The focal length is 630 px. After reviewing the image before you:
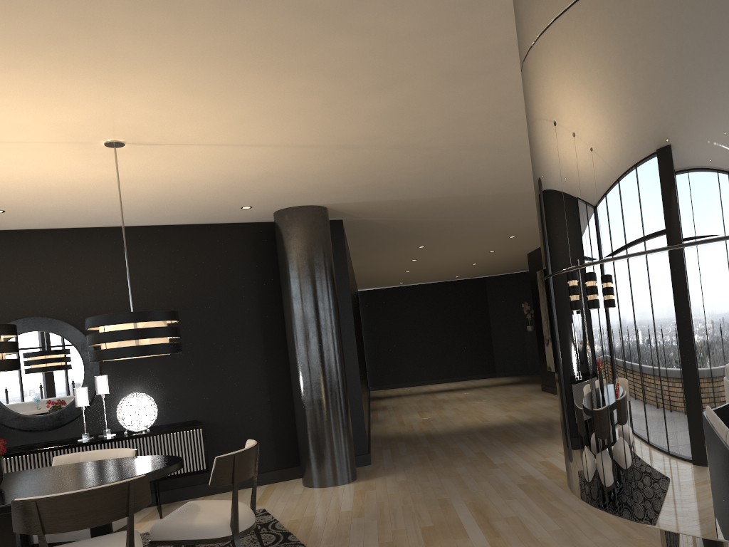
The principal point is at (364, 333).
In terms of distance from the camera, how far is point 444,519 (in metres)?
4.61

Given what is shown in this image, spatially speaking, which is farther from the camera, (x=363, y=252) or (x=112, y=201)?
(x=363, y=252)

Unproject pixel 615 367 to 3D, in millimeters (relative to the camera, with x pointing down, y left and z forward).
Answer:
(76, -567, 1421)

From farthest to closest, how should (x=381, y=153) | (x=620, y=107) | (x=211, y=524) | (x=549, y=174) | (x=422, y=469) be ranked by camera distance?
(x=422, y=469) → (x=381, y=153) → (x=211, y=524) → (x=549, y=174) → (x=620, y=107)

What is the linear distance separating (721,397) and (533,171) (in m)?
0.82

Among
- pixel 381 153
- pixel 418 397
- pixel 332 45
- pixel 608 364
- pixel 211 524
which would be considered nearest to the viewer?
pixel 608 364

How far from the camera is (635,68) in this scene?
1306mm

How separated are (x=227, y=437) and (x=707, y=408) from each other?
5620 millimetres

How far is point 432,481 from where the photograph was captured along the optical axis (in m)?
5.86

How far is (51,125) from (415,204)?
153 inches

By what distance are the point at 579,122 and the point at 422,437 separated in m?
7.19

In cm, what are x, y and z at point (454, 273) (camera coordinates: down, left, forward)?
(-144, -217, 1511)

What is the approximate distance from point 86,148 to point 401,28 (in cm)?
218

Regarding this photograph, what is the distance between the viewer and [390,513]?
494 cm

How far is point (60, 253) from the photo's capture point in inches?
232

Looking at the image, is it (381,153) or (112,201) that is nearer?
(381,153)

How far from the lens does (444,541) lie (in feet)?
13.5

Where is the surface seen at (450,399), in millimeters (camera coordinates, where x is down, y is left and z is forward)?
(1330, -1740, 12640)

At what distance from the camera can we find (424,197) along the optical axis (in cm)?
634

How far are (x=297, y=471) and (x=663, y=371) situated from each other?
564 centimetres

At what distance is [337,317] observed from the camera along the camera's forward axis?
626cm

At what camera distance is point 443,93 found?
363 centimetres

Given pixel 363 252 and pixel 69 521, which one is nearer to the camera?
pixel 69 521
